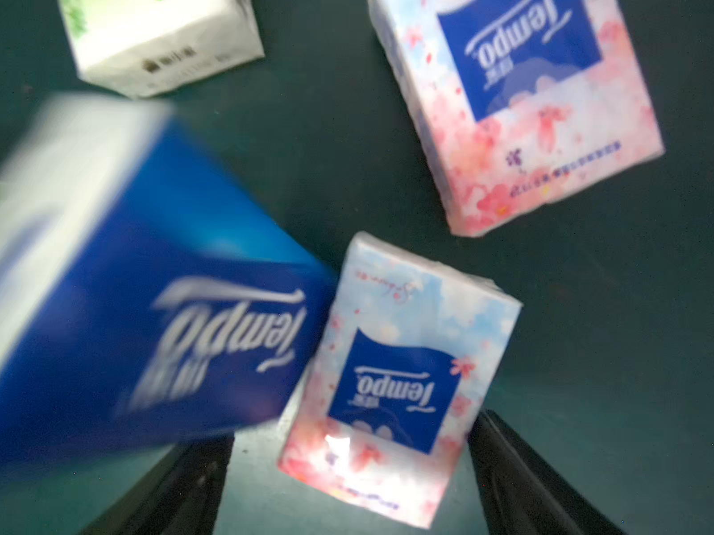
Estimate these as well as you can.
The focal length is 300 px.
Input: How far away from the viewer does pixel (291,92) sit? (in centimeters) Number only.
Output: 11.4
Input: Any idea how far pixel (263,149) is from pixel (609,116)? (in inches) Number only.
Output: 4.3
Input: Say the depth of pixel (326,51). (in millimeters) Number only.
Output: 112
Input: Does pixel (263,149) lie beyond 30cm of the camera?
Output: Nope
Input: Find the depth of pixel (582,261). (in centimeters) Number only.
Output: 11.7
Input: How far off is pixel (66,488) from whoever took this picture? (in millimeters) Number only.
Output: 137
